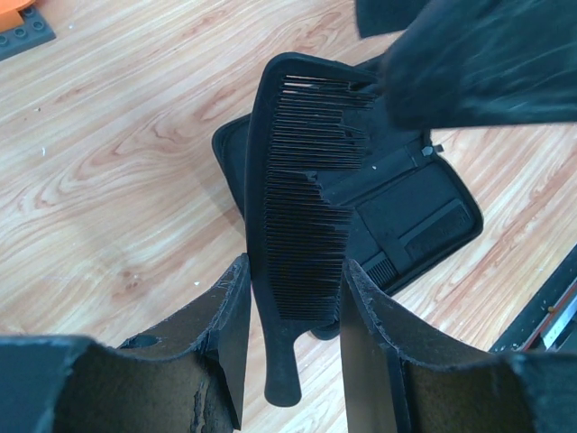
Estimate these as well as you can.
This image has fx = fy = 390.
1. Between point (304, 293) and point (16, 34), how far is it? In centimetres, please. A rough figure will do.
37cm
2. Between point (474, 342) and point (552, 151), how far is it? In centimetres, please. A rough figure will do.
26cm
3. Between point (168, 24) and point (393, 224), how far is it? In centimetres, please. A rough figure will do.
30cm
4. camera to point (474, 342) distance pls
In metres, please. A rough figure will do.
0.38m
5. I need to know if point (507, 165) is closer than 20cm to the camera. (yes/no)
No
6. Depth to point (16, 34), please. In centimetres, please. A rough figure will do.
35cm
